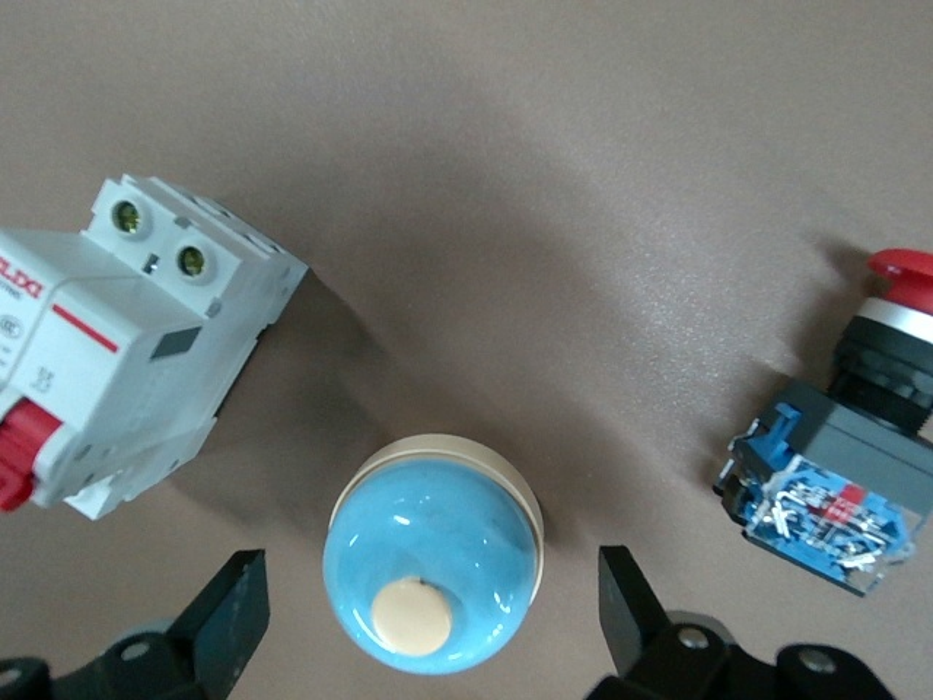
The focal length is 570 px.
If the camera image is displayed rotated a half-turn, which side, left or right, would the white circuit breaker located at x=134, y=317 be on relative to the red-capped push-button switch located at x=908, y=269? Right.
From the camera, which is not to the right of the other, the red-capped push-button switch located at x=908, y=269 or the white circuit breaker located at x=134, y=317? The white circuit breaker.
